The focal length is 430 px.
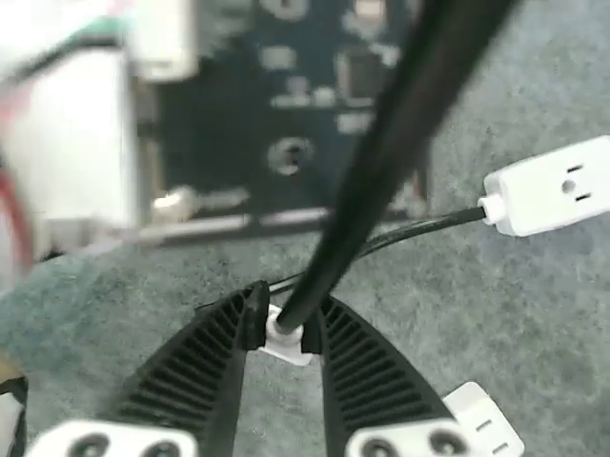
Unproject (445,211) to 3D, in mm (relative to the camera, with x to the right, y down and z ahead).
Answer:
(58, -8, 192)

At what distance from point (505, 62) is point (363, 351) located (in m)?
0.154

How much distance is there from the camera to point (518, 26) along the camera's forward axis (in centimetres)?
19.0

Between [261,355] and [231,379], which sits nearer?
[231,379]

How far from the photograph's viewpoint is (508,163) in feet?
0.628

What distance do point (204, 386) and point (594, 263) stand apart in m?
0.183

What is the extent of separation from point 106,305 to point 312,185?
0.169m

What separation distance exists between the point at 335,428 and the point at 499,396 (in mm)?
144

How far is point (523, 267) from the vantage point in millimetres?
193

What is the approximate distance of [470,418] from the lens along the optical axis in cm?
17.7

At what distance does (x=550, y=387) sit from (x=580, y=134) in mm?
115

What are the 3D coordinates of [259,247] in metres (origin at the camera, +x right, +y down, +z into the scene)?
(-0.024, 0.008, 0.191)

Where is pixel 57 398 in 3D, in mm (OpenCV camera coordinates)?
(-114, 76, 192)

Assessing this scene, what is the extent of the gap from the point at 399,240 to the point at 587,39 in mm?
122

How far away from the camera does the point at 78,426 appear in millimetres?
72

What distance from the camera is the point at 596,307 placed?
0.639 feet

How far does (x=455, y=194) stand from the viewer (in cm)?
19.1

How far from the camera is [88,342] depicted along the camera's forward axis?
192 mm

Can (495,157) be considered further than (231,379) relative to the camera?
Yes

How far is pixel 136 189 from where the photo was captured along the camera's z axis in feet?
0.167
